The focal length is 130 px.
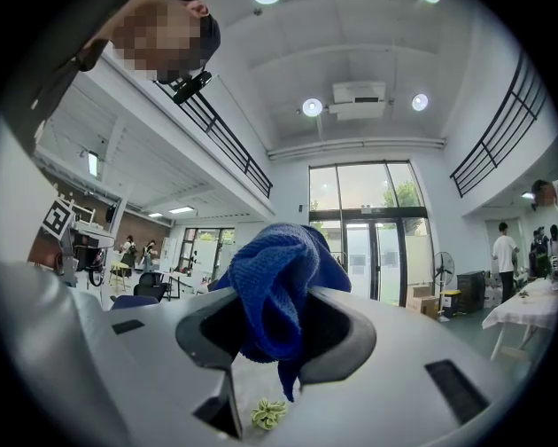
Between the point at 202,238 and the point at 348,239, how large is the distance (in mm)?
5406

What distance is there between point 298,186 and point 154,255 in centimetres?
668.3

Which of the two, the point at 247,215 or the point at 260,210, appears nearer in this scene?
the point at 260,210

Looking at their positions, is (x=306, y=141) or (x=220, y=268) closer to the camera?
(x=220, y=268)

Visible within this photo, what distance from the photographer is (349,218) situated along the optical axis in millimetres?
3459

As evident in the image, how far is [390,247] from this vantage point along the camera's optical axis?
2868 mm

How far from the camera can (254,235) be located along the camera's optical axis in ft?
13.130

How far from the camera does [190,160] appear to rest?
1524 mm

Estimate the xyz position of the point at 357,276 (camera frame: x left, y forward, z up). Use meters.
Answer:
(-1.977, 2.984, -1.338)

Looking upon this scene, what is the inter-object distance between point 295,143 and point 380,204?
139.16 inches

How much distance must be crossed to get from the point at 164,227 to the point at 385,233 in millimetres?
8411

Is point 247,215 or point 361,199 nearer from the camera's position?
point 361,199

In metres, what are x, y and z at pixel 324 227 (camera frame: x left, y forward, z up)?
(-1.276, 3.631, -0.114)

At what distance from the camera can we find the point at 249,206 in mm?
2870

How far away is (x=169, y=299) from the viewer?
3038 millimetres

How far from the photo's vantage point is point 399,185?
10.295 ft

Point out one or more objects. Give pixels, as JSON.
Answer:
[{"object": "blue cloth", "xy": [282, 281]}]

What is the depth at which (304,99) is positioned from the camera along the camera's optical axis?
10.306 feet
